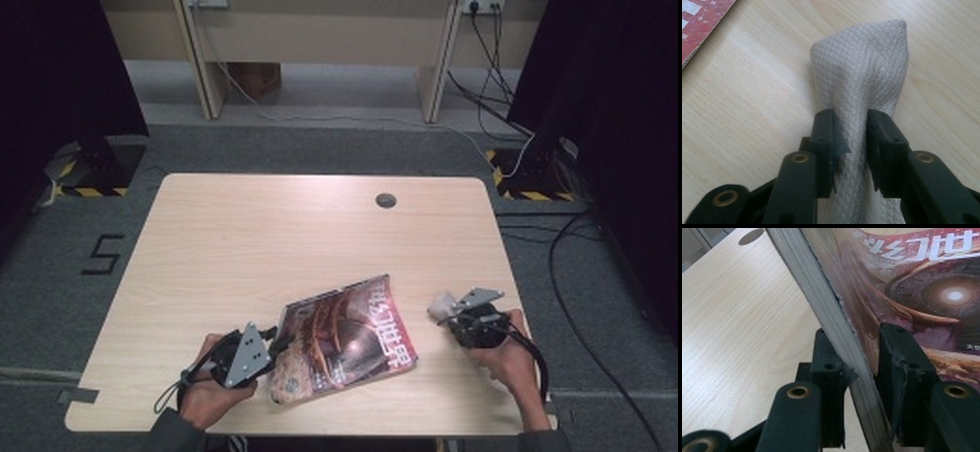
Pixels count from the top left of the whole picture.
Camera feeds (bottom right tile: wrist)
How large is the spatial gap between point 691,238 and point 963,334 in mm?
2192

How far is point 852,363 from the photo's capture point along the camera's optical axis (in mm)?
83

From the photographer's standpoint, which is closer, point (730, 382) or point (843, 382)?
point (843, 382)

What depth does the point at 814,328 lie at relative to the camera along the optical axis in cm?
25.8

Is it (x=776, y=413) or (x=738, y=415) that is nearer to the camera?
(x=776, y=413)

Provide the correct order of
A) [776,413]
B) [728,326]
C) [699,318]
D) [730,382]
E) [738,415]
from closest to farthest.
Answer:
[776,413] < [738,415] < [730,382] < [728,326] < [699,318]

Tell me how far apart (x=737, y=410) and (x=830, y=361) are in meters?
0.171

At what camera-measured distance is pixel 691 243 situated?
197.2cm

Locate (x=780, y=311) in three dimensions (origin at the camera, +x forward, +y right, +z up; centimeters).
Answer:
(29.6, -5.2, 3.0)

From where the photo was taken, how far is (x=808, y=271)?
77 mm

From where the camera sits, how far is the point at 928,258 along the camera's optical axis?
25.3 cm

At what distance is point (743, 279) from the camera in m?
0.376

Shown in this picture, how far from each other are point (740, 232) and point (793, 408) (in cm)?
52.1

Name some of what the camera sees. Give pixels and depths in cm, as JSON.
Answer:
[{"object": "glossy red-covered magazine", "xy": [977, 294], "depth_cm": 20.4}]

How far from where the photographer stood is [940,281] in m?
0.228

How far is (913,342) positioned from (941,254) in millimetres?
192

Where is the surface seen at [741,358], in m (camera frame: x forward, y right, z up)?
(0.270, -0.084, -0.017)

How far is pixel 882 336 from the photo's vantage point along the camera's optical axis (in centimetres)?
9.8
